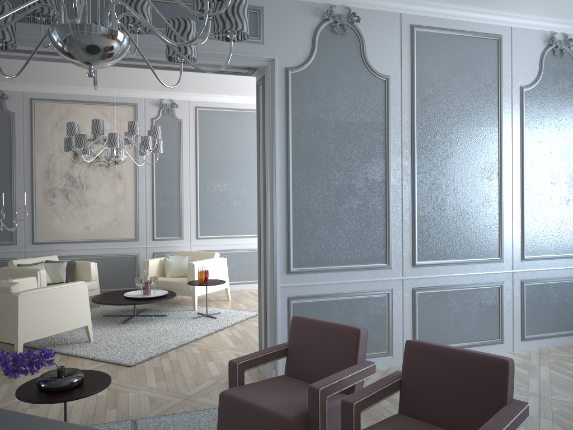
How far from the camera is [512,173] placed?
407cm

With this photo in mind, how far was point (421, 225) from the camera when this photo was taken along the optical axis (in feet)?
12.5

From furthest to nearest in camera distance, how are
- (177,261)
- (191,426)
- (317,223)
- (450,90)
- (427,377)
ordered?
(177,261) > (450,90) > (317,223) > (191,426) > (427,377)

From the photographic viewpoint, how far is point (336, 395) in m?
2.34

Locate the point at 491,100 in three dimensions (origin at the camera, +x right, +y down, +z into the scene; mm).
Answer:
(1646, -851, 3993)

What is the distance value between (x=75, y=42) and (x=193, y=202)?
553 cm

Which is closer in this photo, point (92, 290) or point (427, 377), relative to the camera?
point (427, 377)

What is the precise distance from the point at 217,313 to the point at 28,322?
2053mm

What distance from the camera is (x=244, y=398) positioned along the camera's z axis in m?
2.23

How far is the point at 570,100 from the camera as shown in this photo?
4.25 meters

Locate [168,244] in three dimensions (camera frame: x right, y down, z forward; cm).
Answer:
(-162, 52, 677)

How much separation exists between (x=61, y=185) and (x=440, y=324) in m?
4.93

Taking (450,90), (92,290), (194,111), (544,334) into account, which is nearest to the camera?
(450,90)

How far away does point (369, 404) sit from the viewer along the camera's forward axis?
2001 millimetres

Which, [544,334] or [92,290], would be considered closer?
[544,334]

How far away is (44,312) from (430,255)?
3123 millimetres

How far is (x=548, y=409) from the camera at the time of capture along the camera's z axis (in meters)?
2.95

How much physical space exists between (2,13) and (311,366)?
79.6 inches

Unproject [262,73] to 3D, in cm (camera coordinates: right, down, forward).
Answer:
(-17, -95, 354)

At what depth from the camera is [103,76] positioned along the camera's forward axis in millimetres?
5840

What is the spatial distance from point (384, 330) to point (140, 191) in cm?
415

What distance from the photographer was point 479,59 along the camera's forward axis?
13.0ft

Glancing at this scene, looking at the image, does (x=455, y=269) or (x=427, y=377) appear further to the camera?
(x=455, y=269)
